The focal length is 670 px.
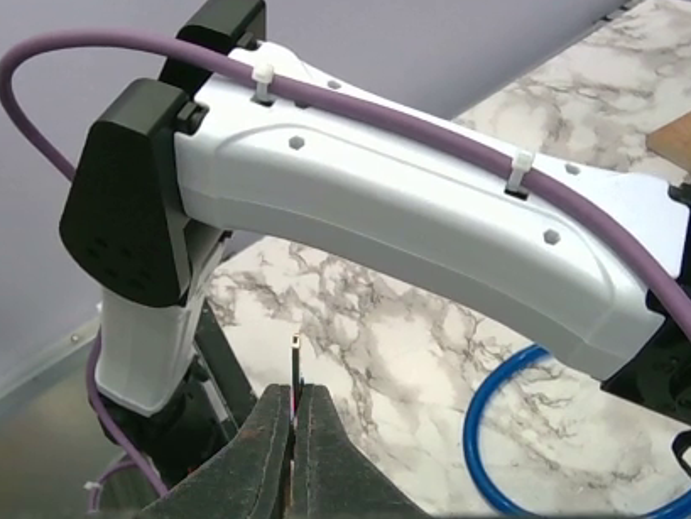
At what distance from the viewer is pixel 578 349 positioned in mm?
237

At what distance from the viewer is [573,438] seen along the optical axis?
497 mm

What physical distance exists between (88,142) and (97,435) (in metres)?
0.517

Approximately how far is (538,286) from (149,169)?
0.142 m

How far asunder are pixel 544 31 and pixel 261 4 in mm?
757

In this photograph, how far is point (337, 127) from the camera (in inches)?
9.53

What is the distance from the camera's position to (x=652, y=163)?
68.0 cm

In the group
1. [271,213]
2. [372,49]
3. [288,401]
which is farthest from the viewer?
[372,49]

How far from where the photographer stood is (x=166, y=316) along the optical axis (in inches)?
14.54

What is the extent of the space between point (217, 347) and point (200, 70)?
489 mm

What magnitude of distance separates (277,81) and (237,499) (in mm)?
191

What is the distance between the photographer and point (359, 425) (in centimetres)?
57.4

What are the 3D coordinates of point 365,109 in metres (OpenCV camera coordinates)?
(0.007, -0.054, 0.244)

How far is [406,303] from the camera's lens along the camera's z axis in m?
0.660

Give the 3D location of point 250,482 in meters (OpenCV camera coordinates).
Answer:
(-0.013, 0.030, 0.087)

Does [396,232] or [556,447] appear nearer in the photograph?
[396,232]

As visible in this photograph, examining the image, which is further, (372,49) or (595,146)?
(372,49)

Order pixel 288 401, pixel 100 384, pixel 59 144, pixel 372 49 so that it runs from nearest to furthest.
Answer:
1. pixel 288 401
2. pixel 100 384
3. pixel 59 144
4. pixel 372 49

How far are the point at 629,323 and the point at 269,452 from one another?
15.7 centimetres

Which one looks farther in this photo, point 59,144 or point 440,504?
point 59,144

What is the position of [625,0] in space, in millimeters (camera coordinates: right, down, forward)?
(392, -361, 965)

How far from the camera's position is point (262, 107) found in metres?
0.244

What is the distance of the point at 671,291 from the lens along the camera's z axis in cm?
20.5
